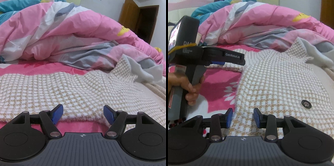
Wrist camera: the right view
Work out how far the spot at pixel (284, 83) is from the camera's viewpoint. Give it in mm. Number only.
Answer: 244
the depth at the dark snap button at (306, 104), in mm? Number only.
Answer: 183
i need the depth for the spot at pixel (281, 54)
Give it in mm. Number only.
Answer: 398
